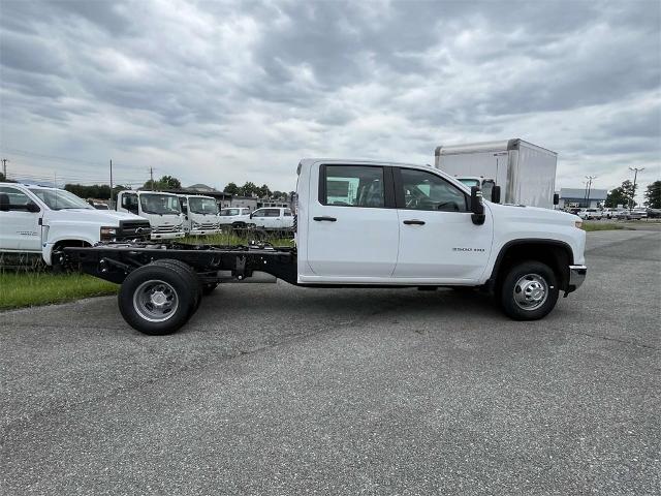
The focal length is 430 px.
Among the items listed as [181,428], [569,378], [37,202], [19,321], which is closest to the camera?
[181,428]

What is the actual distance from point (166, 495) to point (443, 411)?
6.24 feet

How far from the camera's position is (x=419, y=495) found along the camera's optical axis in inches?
89.0

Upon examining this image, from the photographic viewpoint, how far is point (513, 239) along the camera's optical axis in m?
5.31

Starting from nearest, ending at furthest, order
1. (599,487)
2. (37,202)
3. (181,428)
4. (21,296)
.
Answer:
(599,487) → (181,428) → (21,296) → (37,202)

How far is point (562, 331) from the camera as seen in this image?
518 centimetres

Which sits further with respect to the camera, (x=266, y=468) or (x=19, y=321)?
(x=19, y=321)

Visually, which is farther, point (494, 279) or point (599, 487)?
point (494, 279)

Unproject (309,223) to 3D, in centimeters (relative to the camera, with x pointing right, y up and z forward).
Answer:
(-25, 28, 504)

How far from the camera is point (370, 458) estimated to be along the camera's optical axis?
2574 mm

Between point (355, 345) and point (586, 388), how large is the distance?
82.0 inches

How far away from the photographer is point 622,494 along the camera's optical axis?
2295mm

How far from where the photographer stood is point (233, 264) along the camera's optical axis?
17.4 ft

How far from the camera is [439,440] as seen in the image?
2.77 metres

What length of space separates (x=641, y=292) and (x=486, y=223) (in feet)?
15.2

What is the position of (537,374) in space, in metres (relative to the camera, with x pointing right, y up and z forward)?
(1.85, -1.13, 3.84)

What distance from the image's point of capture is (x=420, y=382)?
3615 mm

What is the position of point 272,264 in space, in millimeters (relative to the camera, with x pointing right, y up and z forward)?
(-712, -195, 5258)

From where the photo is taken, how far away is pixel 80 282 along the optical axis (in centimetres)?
711

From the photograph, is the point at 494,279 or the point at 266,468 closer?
the point at 266,468

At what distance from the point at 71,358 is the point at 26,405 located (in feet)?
3.04

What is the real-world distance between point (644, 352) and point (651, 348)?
0.22m

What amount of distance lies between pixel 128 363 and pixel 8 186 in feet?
21.8
